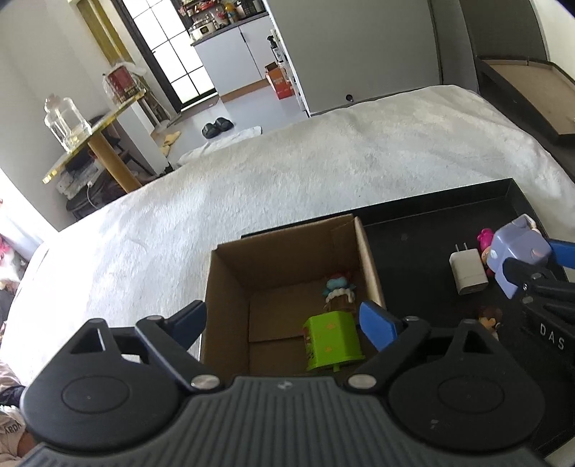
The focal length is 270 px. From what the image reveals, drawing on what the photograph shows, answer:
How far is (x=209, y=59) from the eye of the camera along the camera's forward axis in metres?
2.040

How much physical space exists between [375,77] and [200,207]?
4.437ft

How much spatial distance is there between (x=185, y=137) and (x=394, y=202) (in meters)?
2.260

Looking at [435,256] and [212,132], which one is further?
[212,132]

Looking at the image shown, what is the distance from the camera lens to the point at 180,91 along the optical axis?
8.641 ft

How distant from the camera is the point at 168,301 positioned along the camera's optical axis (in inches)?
15.30

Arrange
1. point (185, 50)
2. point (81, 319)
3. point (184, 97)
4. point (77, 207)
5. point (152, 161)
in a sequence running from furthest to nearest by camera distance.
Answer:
point (184, 97) > point (185, 50) > point (152, 161) > point (77, 207) > point (81, 319)

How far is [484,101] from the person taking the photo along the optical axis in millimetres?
426

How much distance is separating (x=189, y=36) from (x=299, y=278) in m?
2.917

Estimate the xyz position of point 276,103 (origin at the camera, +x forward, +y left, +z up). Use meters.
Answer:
(1.916, 0.059, 1.081)

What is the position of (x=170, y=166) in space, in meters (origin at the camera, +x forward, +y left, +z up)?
(1.755, 0.815, 0.533)

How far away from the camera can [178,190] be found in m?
0.620

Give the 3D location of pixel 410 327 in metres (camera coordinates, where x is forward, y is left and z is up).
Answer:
(0.087, -0.047, -0.032)

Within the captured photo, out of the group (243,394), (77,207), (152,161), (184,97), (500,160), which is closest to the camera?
(243,394)

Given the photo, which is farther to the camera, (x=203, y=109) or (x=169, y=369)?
(x=203, y=109)

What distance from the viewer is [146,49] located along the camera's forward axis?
6.985 feet

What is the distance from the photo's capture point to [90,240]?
2.195ft

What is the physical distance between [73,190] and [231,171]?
1277 mm

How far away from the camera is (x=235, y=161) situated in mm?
606

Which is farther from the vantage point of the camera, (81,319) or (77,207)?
(77,207)

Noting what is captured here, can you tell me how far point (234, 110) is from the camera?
83.81 inches

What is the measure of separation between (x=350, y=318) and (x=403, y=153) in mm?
330

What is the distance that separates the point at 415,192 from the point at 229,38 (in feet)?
7.982
